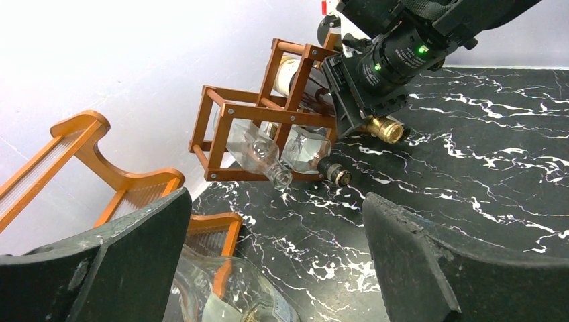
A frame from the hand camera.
From the viewpoint of this photo, point (339, 261) is 42.8 centimetres away.
The segment joining point (408, 28) and point (500, 254) has a length of 26.9 centimetres.
The distance between the lens and point (23, 37) is 46.1 centimetres.
As the crow flies, point (339, 261) to point (23, 37) is 60.9 centimetres.
Of point (172, 159) and point (408, 28), the lower depth value goes to point (408, 28).
Looking through the camera, point (473, 273) is about 6.3 centimetres away.
The depth of point (397, 41) is 29.5 centimetres.
